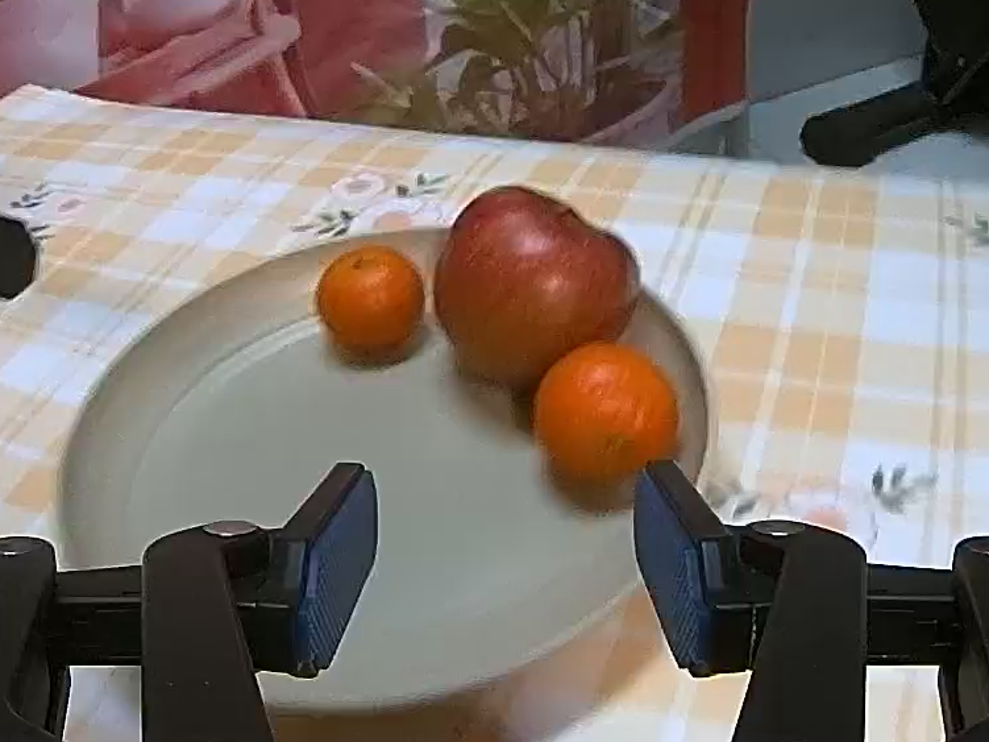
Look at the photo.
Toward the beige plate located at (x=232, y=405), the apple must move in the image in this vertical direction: down.
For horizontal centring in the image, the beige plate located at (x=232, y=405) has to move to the right.
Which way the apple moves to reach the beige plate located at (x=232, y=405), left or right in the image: left.
